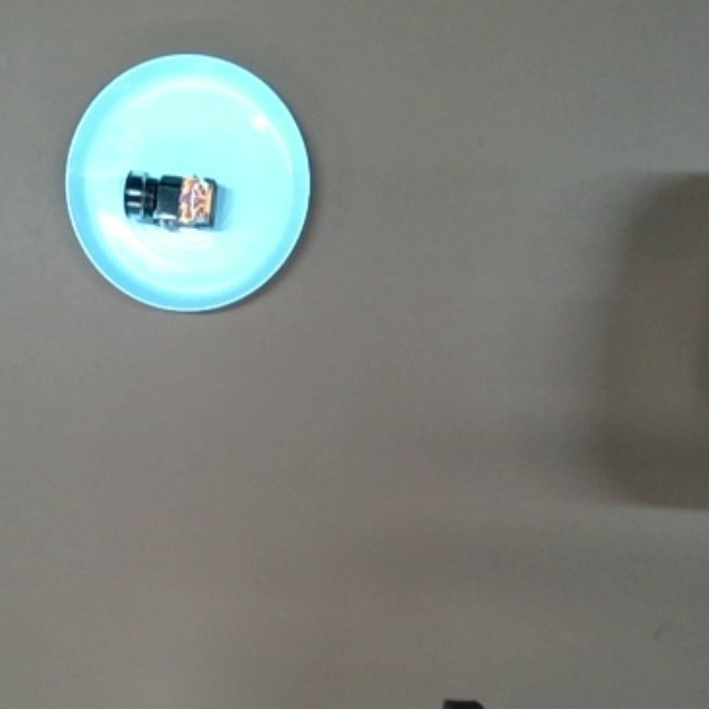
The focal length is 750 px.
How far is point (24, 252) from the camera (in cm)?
59.9
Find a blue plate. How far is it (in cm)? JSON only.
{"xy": [181, 115], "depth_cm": 56.5}
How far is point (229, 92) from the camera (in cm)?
55.6
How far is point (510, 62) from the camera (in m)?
0.551
